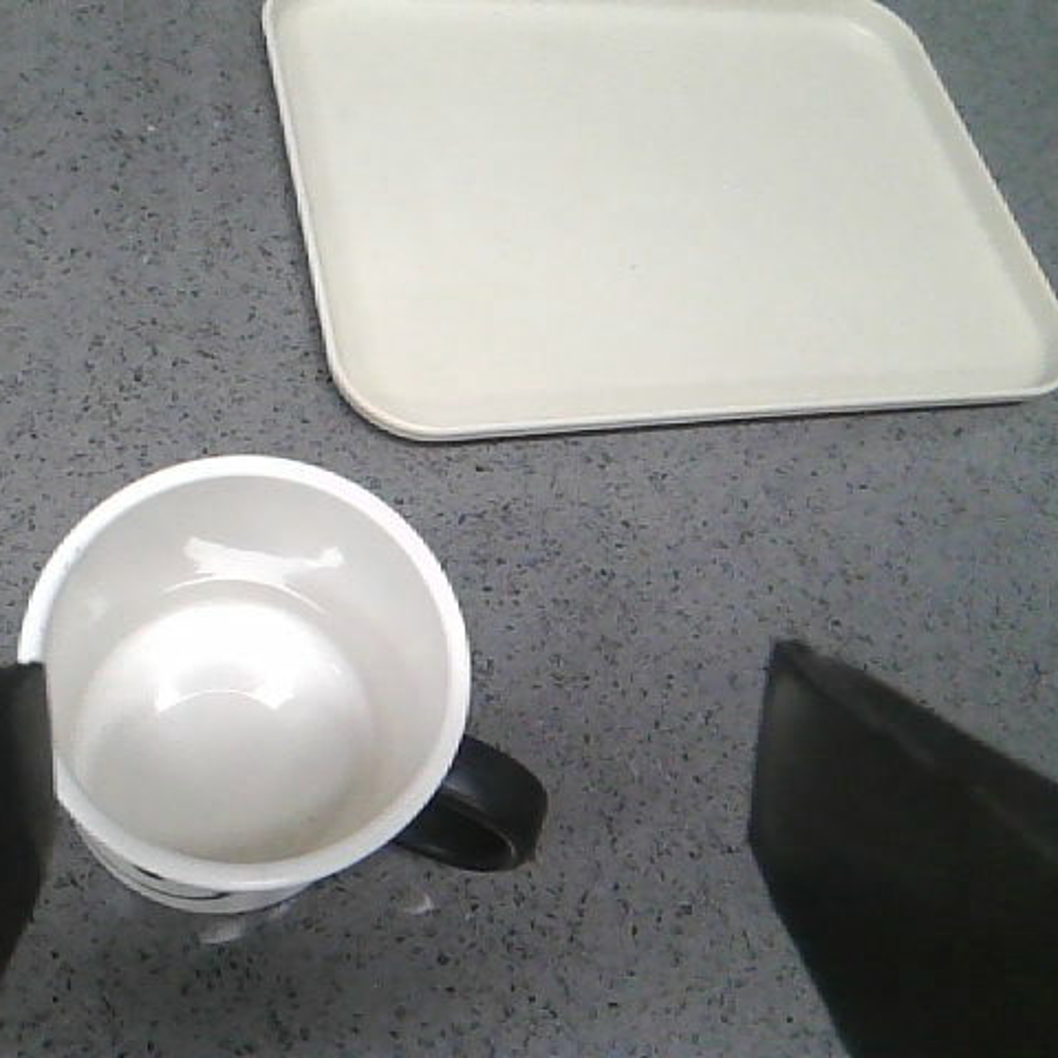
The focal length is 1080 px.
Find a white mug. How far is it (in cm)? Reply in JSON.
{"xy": [245, 629], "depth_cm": 30.6}
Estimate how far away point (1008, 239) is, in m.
0.458
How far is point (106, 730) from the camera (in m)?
0.289
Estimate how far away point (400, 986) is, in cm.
28.6
